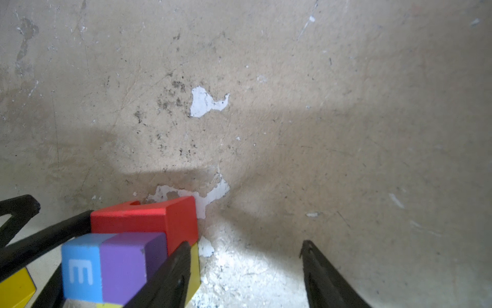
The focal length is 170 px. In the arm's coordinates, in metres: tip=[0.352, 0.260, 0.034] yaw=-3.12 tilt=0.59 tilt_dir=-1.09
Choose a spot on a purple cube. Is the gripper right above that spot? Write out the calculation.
Purple cube: pixel (134, 253)
Going straight down, the gripper lands at: (252, 235)
Error right in the image ≈ -0.051 m
Error up in the image ≈ 0.002 m
Image right, in the arm's axes = (cos(yaw), sin(yaw)) = (cos(-3.12), sin(-3.12)) = (-1.000, -0.022)
Image up, in the arm's axes = (-sin(yaw), cos(yaw)) = (0.022, -1.000)
Move = error right · image right + error up · image up = -0.051 · (-1.000, -0.022) + 0.002 · (0.022, -1.000) = (0.051, -0.001) m
Goal = tip + move = (0.352, 0.260) + (0.051, -0.001) = (0.403, 0.259) m
Distance to move = √(0.051² + (-0.001)²) = 0.051 m
Lined up (within 0.02 m)? 0.051 ≥ 0.02, so no
